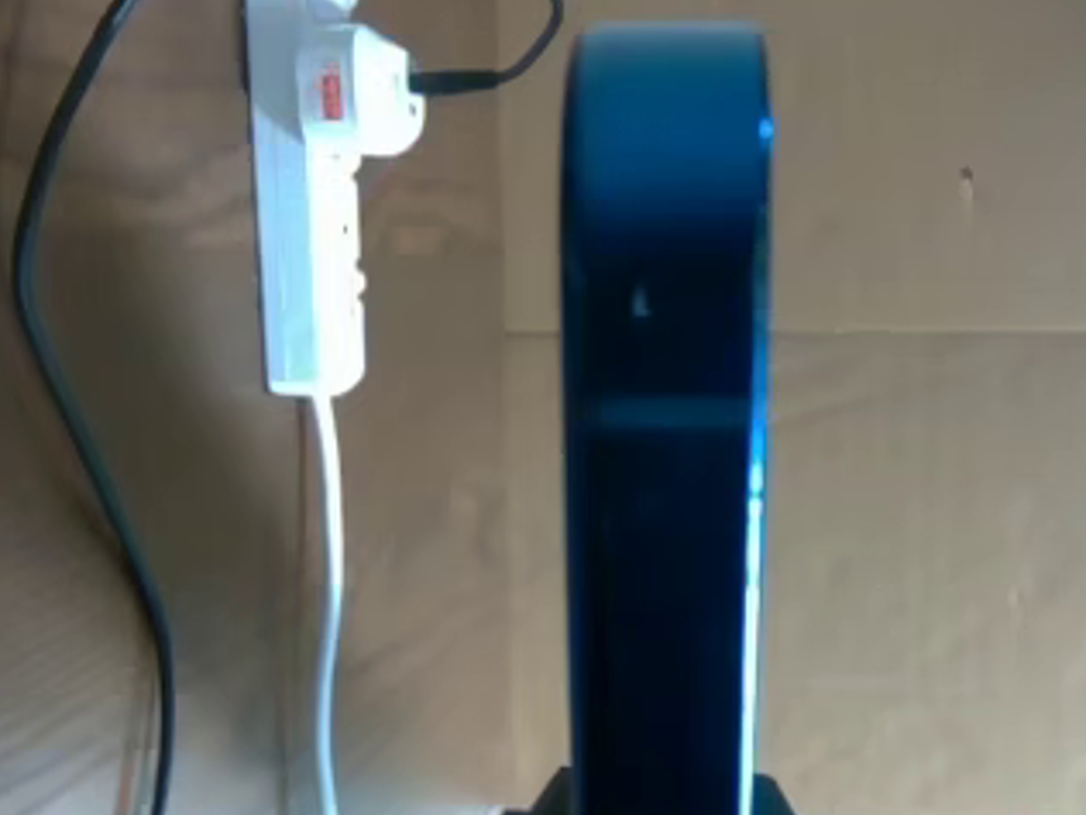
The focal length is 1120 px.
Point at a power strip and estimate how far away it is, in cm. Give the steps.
Location: (338, 111)
Endpoints: (251, 147), (416, 136)
Size in pixels = √((416 - 251)² + (147 - 136)²) = 165 px
Actual size ≈ 6.7 cm
Distance from the camera = focal length · actual size / size in pixels = 1120 · 6.7 / 165 = 45.5 cm
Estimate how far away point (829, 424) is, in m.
0.90
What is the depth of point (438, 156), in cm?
72.3
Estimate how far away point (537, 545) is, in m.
0.94
